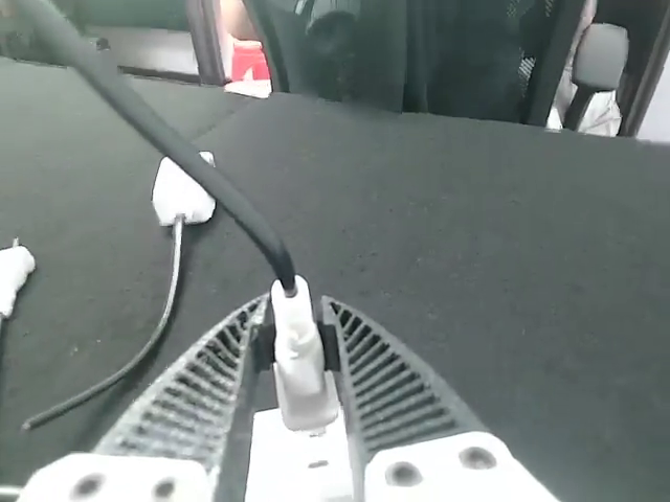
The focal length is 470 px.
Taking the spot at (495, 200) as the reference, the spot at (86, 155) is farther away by 2.5 inches.
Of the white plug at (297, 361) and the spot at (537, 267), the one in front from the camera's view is the white plug at (297, 361).
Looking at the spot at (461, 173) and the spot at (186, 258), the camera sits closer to the spot at (186, 258).
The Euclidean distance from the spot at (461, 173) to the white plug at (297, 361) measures 8.4 inches.
